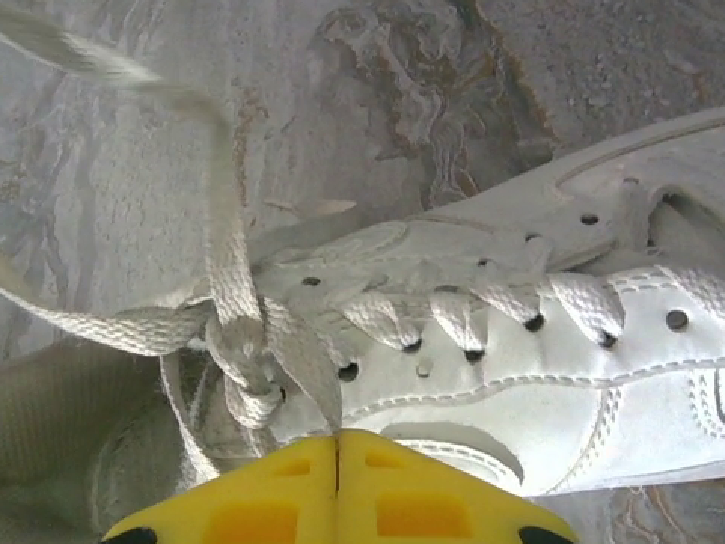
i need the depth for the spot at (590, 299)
11.5 centimetres or so.

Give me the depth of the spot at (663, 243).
Somewhere near 12.4 centimetres.

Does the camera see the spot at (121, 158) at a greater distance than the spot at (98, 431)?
yes

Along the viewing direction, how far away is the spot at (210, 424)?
11.1 centimetres from the camera.

